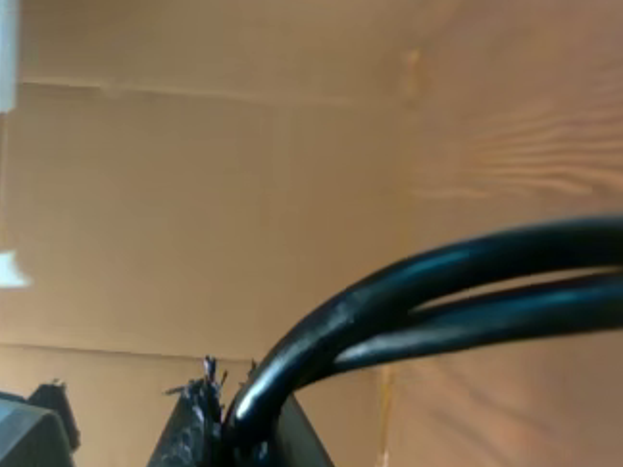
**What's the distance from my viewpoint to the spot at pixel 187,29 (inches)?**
34

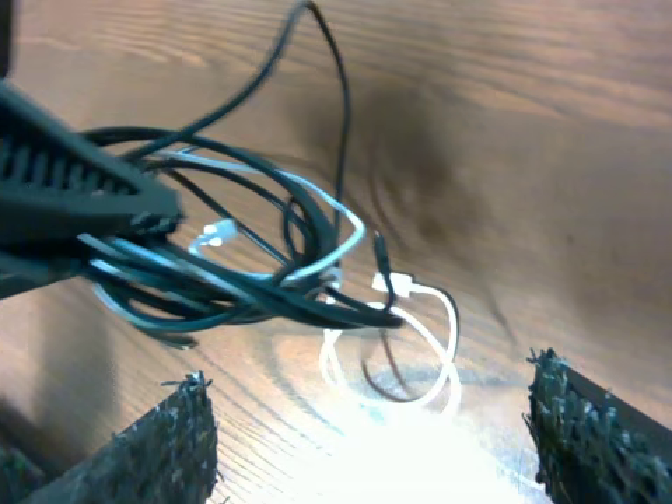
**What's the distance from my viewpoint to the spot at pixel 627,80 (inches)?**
12

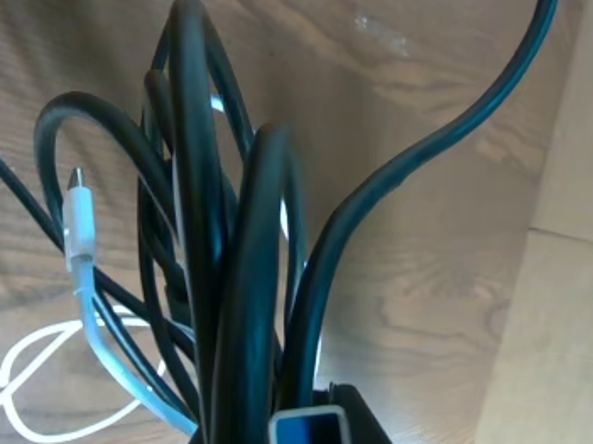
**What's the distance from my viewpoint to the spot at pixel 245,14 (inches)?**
14

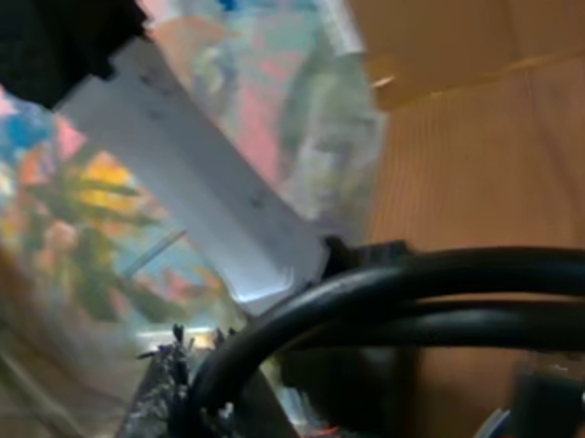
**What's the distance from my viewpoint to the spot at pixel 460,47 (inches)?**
34

